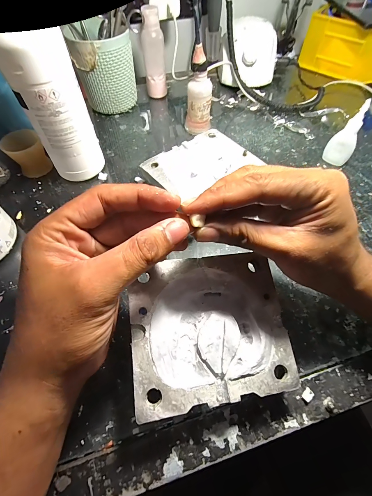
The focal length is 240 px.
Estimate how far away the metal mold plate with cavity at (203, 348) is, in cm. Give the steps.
Edges: (132, 366), (287, 332)
True span ~ 12.8 cm
Apparent span = sqrt((287 - 132)**2 + (366 - 332)**2) = 159 px
Depth = focal length * true span / apparent span = 240 * 12.8 / 159 = 19.3 cm
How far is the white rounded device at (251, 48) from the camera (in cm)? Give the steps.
Edges: (251, 15), (251, 88)
True span ~ 14.3 cm
Apparent span = 88 - 15 = 73 px
Depth = focal length * true span / apparent span = 240 * 14.3 / 73 = 47.0 cm
